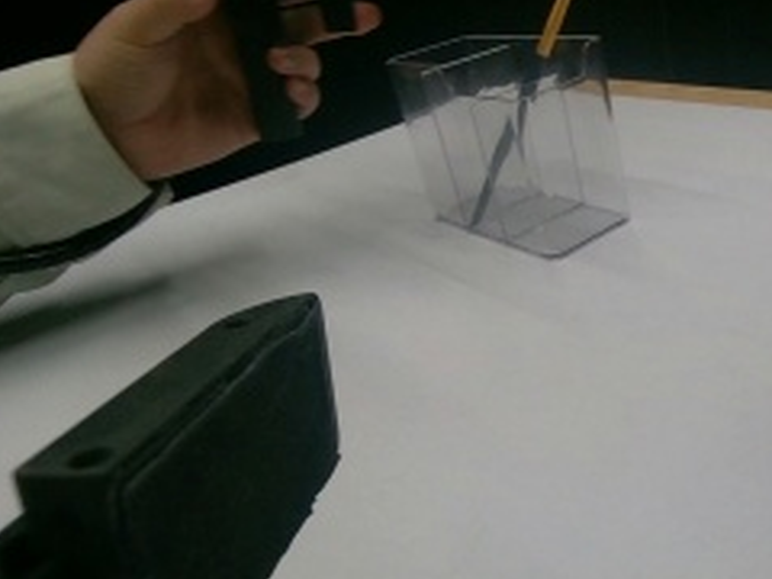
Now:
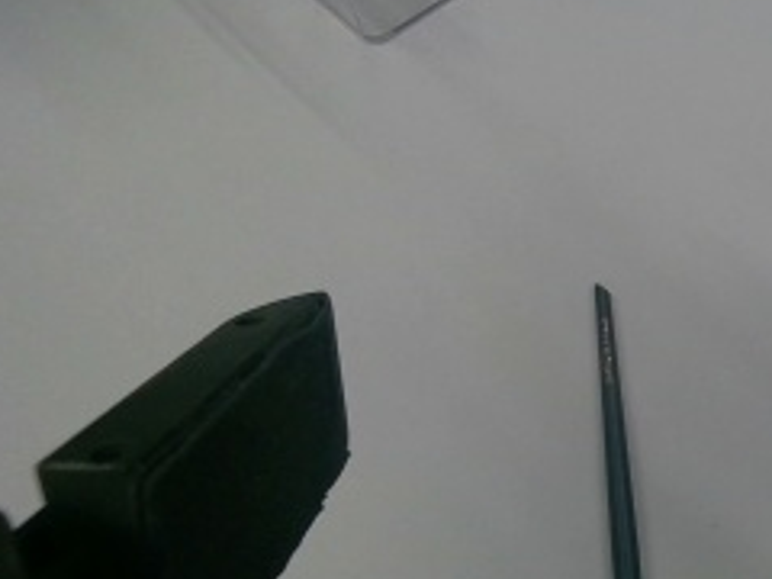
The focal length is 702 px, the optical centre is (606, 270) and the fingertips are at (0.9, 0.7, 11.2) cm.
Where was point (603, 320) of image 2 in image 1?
out of view
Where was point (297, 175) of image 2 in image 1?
[494, 341]
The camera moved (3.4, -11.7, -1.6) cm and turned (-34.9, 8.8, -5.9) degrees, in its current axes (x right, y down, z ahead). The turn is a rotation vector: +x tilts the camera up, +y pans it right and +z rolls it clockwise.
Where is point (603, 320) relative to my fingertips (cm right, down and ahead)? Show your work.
Match in image 1: out of view, so can't triangulate
Depth by eye ≈ 24.1 cm
Right of the camera = (x - centre x) * depth / focal length = (603 - 606) * 24.1 / 702 = -0.1 cm
Down from the camera = (y - centre y) * depth / focal length = (320 - 270) * 24.1 / 702 = 1.7 cm
From the fingertips = (right, down, depth) - fingertips = (-0.1, 1.7, 24.1) - (0.9, 0.7, 11.2) = (-1.0, 1.0, 12.9) cm
Is that point where the fingertips would close? no
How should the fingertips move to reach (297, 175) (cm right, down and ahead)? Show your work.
Match in image 1: (494, 341)
Lens distortion: small
Corrected for the turn = (494, 341) rotated by (34.9, -8.8, 5.9) degrees = (368, -150)
Parallax in y = -150 - 175 = -325 px
Pixels from centre = -150 - 270 = -420 px
Depth = (focal length * move down - pixels from centre * move ahead) / parallax = (702 * (-11.7) - (-420) * (-1.6)) / (-325) = (-8213.4 - 672) / (-325) = -8885.4 / (-325) = 27.3 cm
Right of the camera = (x - centre x) * depth / focal length = (297 - 606) * 27.3 / 702 = -12.0 cm
Down from the camera = (y - centre y) * depth / focal length = (175 - 270) * 27.3 / 702 = -3.7 cm
From the fingertips = (right, down, depth) - fingertips = (-12.0, -3.7, 27.3) - (0.9, 0.7, 11.2) = (-12.9, -4.4, 16.1) cm
Is that point where the fingertips would close? no
